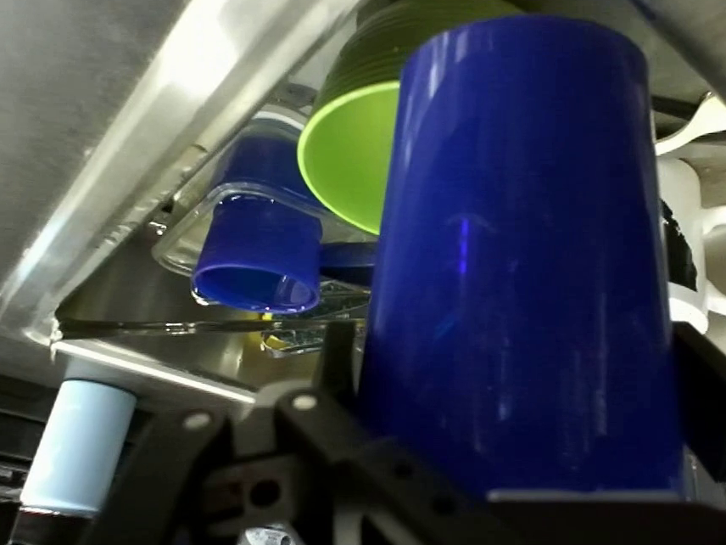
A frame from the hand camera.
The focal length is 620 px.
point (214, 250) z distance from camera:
14 inches
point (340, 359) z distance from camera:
5 inches
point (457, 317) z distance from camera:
5 inches
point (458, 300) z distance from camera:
5 inches
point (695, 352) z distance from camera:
5 inches
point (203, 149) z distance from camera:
9 inches
